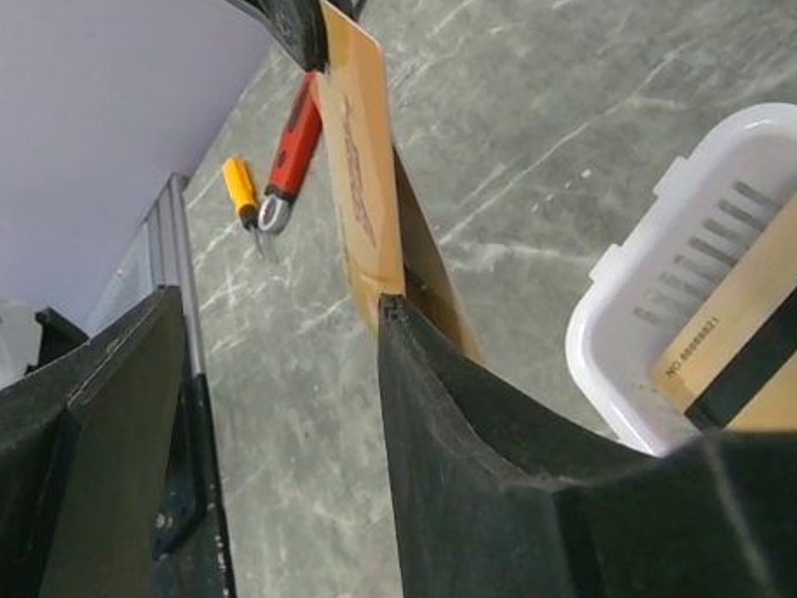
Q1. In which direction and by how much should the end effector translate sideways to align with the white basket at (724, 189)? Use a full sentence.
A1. In the left-right direction, the white basket at (724, 189) is displaced from the claw by 138 millimetres to the right.

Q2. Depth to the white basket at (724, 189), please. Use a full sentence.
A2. The range from the camera to the white basket at (724, 189) is 237 millimetres.

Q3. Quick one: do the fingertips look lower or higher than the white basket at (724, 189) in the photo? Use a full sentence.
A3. In the photo, the fingertips appear lower than the white basket at (724, 189).

